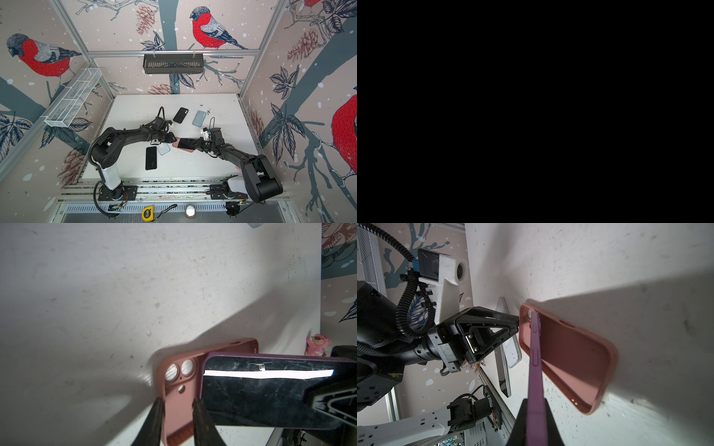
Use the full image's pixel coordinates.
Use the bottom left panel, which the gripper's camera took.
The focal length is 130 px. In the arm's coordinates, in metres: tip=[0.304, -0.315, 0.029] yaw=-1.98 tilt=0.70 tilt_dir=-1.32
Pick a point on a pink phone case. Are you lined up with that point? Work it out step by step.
Pink phone case: at (179, 377)
Going straight down, the gripper lands at: (167, 395)
Gap right in the picture ≈ 0.012 m
Gap up in the picture ≈ 0.012 m
Picture right, in the arm's axes = (cos(yaw), sin(yaw)) = (cos(-1.98), sin(-1.98)) = (-0.398, -0.917)
Picture up, in the arm's axes = (-sin(yaw), cos(yaw)) = (0.917, -0.398)
Move = gap right × picture right + gap up × picture up = 0.012 × (-0.398, -0.917) + 0.012 × (0.917, -0.398) = (0.006, -0.016) m
Goal = tip + move = (0.304, -0.315) + (0.006, -0.016) = (0.310, -0.331) m
Distance to move = √(0.006² + (-0.016)²) = 0.017 m
Lined up (within 0.02 m)? 0.017 < 0.02, so yes
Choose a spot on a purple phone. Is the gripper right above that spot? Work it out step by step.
Purple phone: at (261, 392)
Going straight down, the gripper lands at: (167, 395)
Gap right in the picture ≈ 0.079 m
Gap up in the picture ≈ -0.005 m, ignoring height (the point only appears above the landing spot because of the viewpoint)
Picture right, in the arm's axes = (cos(yaw), sin(yaw)) = (cos(-1.98), sin(-1.98)) = (-0.398, -0.917)
Picture up, in the arm's axes = (-sin(yaw), cos(yaw)) = (0.917, -0.398)
Move = gap right × picture right + gap up × picture up = 0.079 × (-0.398, -0.917) + (-0.005) × (0.917, -0.398) = (-0.036, -0.070) m
Goal = tip + move = (0.304, -0.315) + (-0.036, -0.070) = (0.268, -0.385) m
Distance to move = √((-0.036)² + (-0.070)²) = 0.079 m
Lined up (within 0.02 m)? 0.079 ≥ 0.02, so no
